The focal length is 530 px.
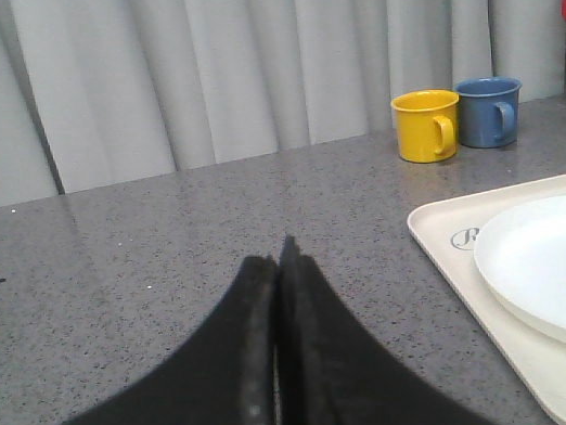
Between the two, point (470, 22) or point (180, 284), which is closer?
point (180, 284)

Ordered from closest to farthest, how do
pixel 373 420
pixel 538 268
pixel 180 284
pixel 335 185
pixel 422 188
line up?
pixel 373 420
pixel 538 268
pixel 180 284
pixel 422 188
pixel 335 185

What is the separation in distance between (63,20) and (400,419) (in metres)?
0.681

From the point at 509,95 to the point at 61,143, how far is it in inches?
21.96

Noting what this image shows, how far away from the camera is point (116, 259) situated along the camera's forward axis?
1.770ft

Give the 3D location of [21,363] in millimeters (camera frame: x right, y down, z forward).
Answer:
(-199, 114, 416)

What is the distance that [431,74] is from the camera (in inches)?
28.90

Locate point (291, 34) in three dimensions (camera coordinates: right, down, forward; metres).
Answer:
(0.011, -0.237, 0.692)

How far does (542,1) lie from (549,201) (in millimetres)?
388

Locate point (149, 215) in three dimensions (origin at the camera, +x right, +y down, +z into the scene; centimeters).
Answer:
(-15.6, 0.3, 62.2)

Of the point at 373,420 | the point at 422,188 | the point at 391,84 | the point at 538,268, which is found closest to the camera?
the point at 373,420

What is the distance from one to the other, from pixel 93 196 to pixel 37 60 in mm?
184

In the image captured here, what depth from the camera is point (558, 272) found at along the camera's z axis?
1.322ft

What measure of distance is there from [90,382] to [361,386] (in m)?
0.359

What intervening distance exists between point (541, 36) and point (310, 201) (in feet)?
1.391

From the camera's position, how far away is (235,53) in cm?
68.0

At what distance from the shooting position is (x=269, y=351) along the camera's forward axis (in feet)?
0.278

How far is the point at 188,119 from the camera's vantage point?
0.721m

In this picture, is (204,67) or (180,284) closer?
(180,284)

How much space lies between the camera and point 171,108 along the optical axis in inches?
28.09

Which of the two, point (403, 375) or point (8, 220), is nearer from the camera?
point (403, 375)

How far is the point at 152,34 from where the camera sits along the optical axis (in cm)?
67.0

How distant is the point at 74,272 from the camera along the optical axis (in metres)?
0.528
